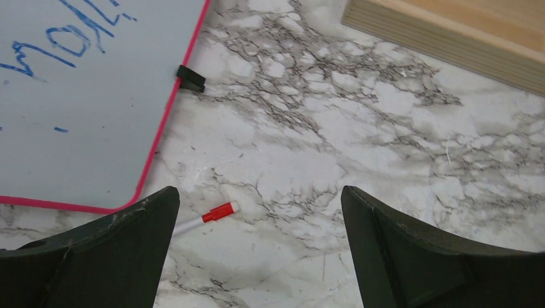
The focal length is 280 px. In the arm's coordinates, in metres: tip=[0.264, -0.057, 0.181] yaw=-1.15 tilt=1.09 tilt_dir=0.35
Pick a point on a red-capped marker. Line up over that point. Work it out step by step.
Red-capped marker: pixel (215, 212)
Where the gripper would land: (248, 206)
Error right in the picture ≈ -0.036 m
Error up in the picture ≈ -0.008 m
Picture right, in the arm's axes = (cos(yaw), sin(yaw)) = (cos(-1.15), sin(-1.15)) = (0.408, -0.913)
Picture up, in the arm's axes = (-sin(yaw), cos(yaw)) = (0.913, 0.408)
Move = error right × picture right + error up × picture up = -0.036 × (0.408, -0.913) + (-0.008) × (0.913, 0.408) = (-0.022, 0.030) m
Goal = tip + move = (0.264, -0.057) + (-0.022, 0.030) = (0.242, -0.027) m
Distance to move = √((-0.022)² + 0.030²) = 0.037 m
Already lined up (within 0.02 m)? 0.037 ≥ 0.02, so no
